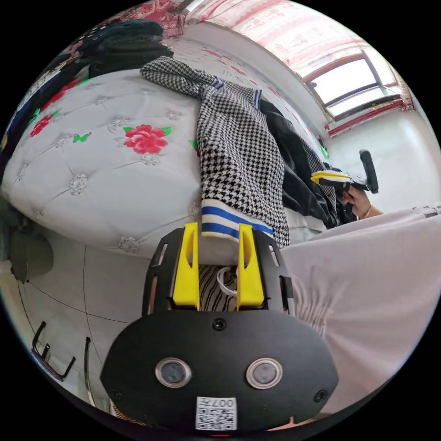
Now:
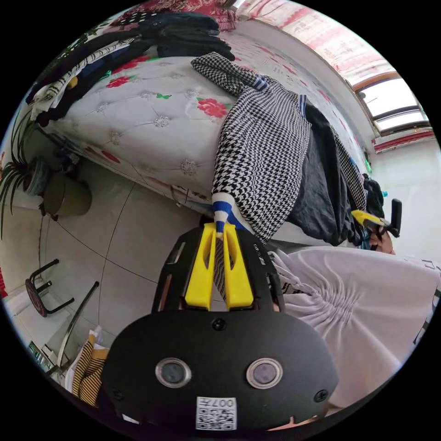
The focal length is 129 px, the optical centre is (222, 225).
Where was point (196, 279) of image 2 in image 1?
moved
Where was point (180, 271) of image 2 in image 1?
on the gripper
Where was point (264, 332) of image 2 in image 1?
on the gripper
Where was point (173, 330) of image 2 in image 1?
on the gripper
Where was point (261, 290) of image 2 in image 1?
on the gripper
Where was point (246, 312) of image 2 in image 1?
on the gripper
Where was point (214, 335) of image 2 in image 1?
on the gripper
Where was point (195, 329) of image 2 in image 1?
on the gripper
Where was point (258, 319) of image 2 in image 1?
on the gripper
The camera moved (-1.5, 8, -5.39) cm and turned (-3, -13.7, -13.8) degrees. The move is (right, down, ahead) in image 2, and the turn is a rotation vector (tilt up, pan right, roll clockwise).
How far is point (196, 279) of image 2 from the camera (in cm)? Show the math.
Same point in image 1: it moved, so can't triangulate
Depth: about 7.2 cm
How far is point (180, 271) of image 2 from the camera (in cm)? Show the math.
Same point in image 1: it moves with the camera, so can't triangulate
Depth: about 7.4 cm
